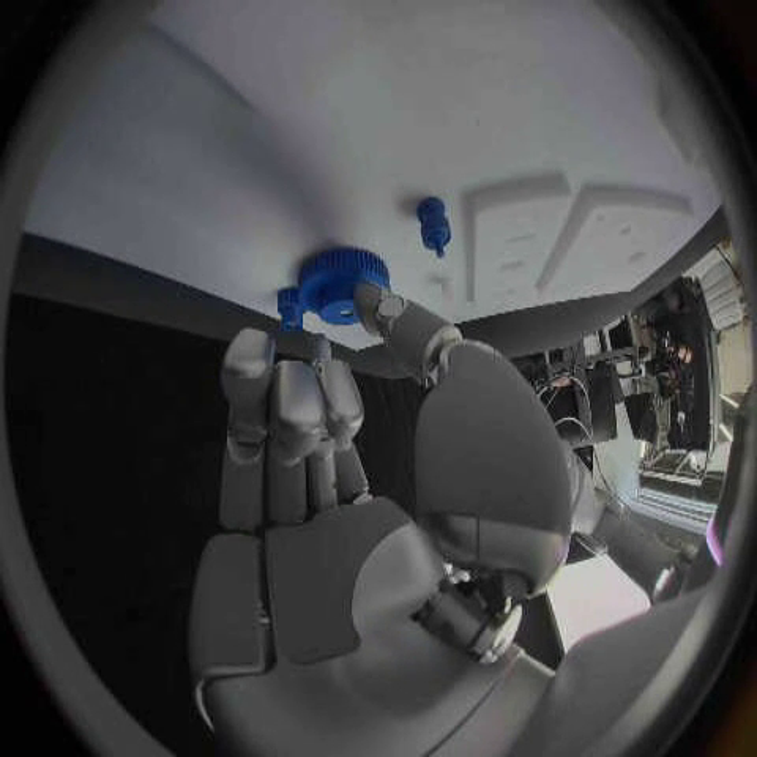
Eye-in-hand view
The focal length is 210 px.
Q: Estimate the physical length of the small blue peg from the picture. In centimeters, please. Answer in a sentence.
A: The physical length of the small blue peg comes to roughly 2.4cm.
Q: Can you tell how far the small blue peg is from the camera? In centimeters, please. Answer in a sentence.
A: From the viewpoint of this photo, the small blue peg is 8.3cm away.
